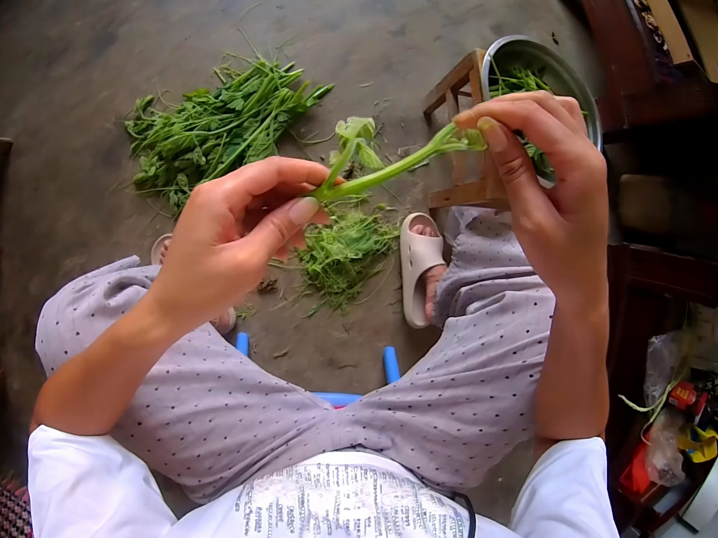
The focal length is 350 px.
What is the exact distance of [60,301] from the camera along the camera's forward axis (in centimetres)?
24.9

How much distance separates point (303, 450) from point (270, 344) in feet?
1.364

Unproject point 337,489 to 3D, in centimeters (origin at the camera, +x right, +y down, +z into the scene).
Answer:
(-1.4, 20.4, 27.2)

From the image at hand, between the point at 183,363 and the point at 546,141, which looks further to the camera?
the point at 183,363

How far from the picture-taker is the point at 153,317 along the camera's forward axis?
0.563 feet

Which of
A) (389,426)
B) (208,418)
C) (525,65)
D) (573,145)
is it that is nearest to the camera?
(573,145)

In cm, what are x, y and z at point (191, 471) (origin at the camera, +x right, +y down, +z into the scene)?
(-19.3, 24.4, 32.2)

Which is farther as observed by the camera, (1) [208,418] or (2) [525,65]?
(2) [525,65]

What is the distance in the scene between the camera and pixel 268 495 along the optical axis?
232 mm

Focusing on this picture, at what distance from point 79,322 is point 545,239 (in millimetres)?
386

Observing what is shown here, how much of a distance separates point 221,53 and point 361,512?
87.6 centimetres

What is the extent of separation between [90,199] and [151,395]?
0.606 metres

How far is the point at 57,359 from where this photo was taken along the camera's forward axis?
228 mm

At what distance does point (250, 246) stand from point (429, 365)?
1.108 feet

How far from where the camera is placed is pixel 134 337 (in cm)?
17.3

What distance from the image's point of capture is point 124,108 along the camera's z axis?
23.87 inches

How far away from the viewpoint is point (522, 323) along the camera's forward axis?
336 millimetres

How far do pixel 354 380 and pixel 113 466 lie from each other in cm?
63.8

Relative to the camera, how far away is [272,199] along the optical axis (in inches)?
8.64

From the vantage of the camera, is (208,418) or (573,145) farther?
(208,418)

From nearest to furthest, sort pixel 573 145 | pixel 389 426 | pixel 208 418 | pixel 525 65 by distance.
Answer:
pixel 573 145, pixel 208 418, pixel 389 426, pixel 525 65

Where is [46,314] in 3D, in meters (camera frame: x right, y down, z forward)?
(-0.321, 0.045, 0.244)

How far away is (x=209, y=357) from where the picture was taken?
394 millimetres
